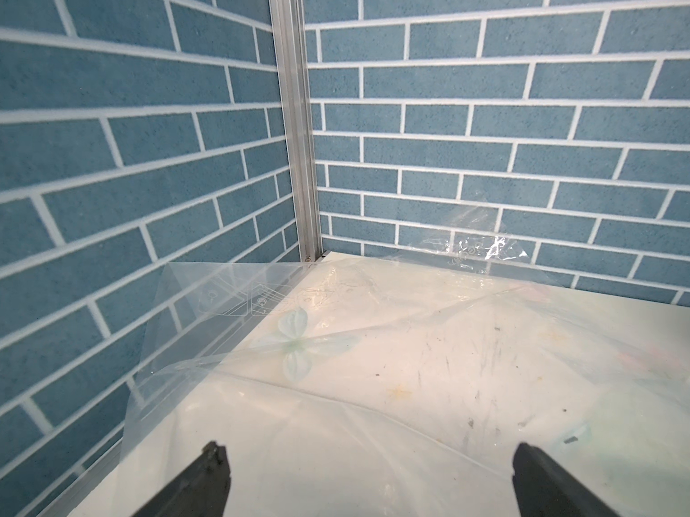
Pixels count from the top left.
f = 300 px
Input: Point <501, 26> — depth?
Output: 13 inches.
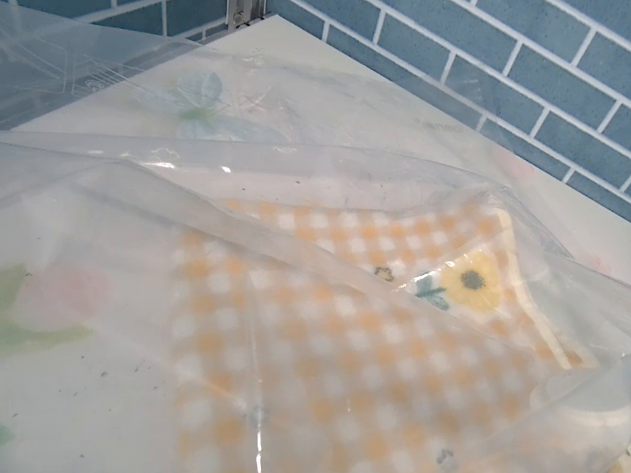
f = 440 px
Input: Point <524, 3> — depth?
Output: 18 inches.
